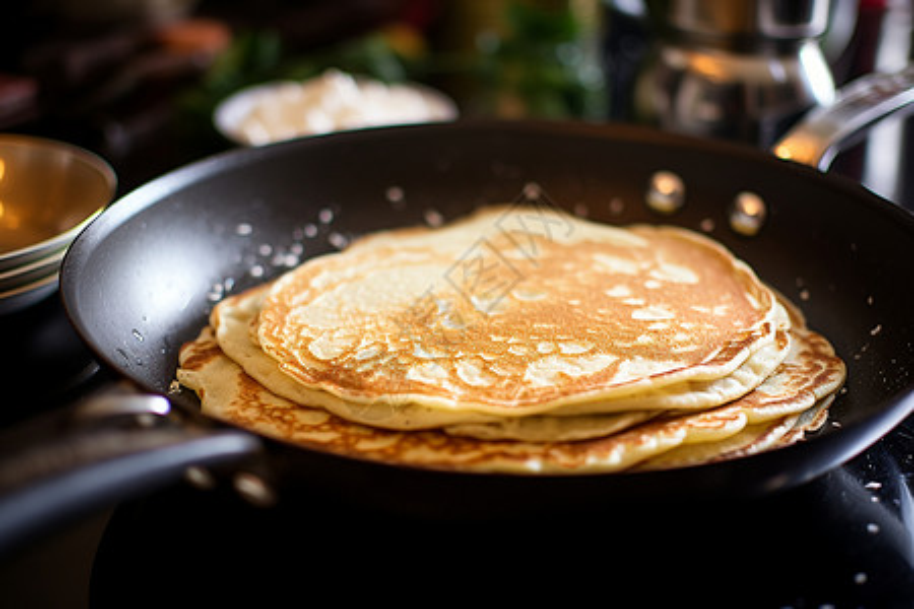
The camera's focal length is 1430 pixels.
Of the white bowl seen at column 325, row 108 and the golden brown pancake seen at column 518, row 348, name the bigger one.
Going with the golden brown pancake.
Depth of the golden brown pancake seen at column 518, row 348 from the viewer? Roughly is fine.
0.45 m, roughly.
